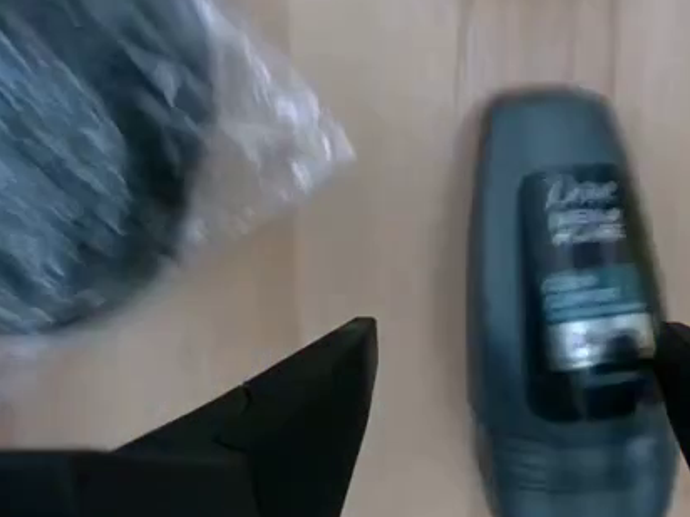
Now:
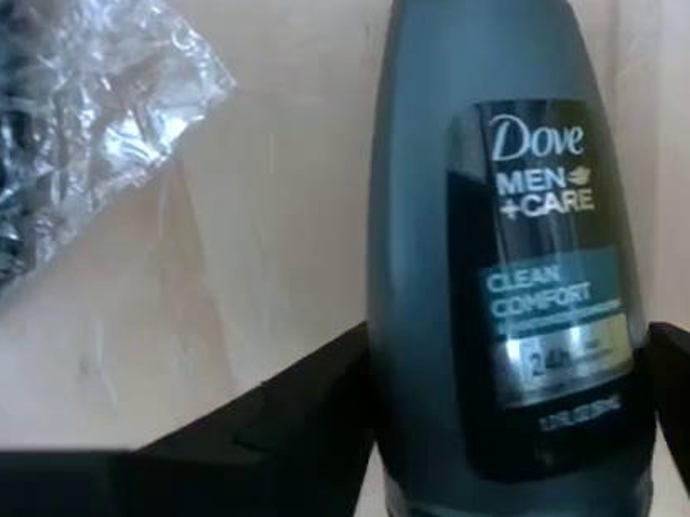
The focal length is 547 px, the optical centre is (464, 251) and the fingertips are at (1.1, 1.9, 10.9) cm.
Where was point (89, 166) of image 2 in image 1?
[244, 201]
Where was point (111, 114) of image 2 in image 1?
[267, 167]
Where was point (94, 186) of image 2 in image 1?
[244, 216]
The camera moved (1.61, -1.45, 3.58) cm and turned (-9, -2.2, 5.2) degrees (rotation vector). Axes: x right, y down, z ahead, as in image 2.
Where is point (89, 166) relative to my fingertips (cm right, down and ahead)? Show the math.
In image 1: (244, 201)
Lens distortion: small
With the camera's turn undone = (244, 201) rotated by (9, 2.2, -5.2) degrees = (256, 134)
Shift in x = 256 - 89 = 167 px
Pixels from centre = 256 - 464 = -208 px
Depth = (focal length * move right - pixels from centre * move ahead) / shift = (547 * 1.61 - (-208) * 3.58) / 167 = (880.67 - (-744.64)) / 167 = 1625.31 / 167 = 9.7 cm
Right of the camera = (x - centre x) * depth / focal length = (89 - 464) * 9.7 / 547 = -6.6 cm
Down from the camera = (y - centre y) * depth / focal length = (166 - 251) * 9.7 / 547 = -1.5 cm
Offset = (right, down, depth) - fingertips = (-6.6, -1.5, 9.7) - (1.1, 1.9, 10.9) = (-7.7, -3.4, -1.2) cm
Would the fingertips close on that exact spot? no
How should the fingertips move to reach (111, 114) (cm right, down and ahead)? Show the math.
In image 1: (267, 167)
Lens distortion: small
With the camera's turn undone = (267, 167) rotated by (9, 2.2, -5.2) degrees = (273, 96)
Shift in x = 273 - 111 = 162 px
Pixels from centre = 273 - 464 = -191 px
Depth = (focal length * move right - pixels from centre * move ahead) / shift = (547 * 1.61 - (-191) * 3.58) / 162 = (880.67 - (-683.78)) / 162 = 1564.45 / 162 = 9.7 cm
Right of the camera = (x - centre x) * depth / focal length = (111 - 464) * 9.7 / 547 = -6.3 cm
Down from the camera = (y - centre y) * depth / focal length = (114 - 251) * 9.7 / 547 = -2.4 cm
Offset = (right, down, depth) - fingertips = (-6.3, -2.4, 9.7) - (1.1, 1.9, 10.9) = (-7.4, -4.3, -1.2) cm
Would the fingertips close on that exact spot? no
